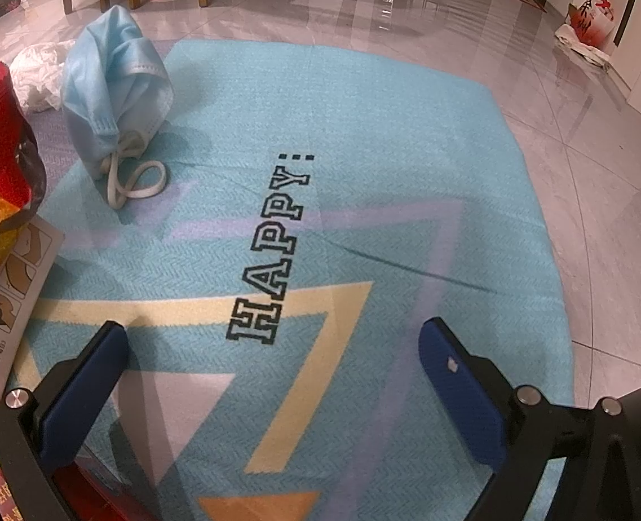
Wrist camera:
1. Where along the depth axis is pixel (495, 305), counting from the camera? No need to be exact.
13 centimeters
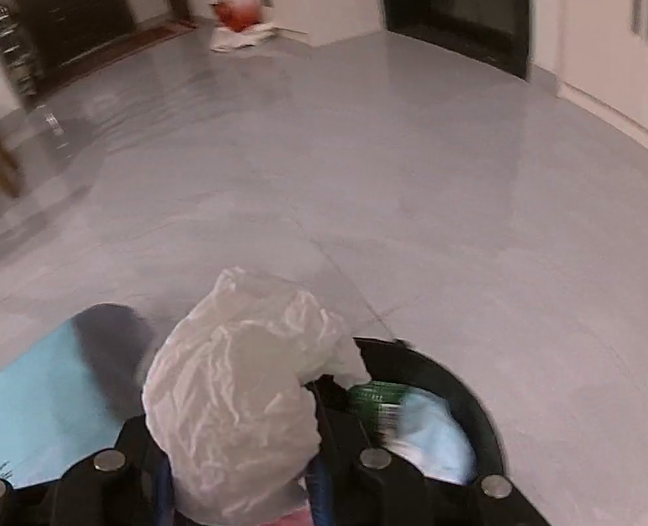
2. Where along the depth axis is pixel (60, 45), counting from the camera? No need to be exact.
304 centimeters
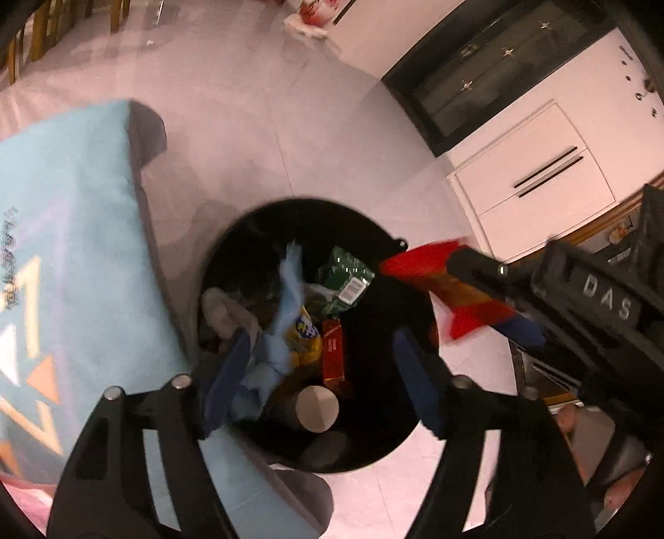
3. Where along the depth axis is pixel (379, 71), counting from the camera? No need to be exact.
165 centimeters
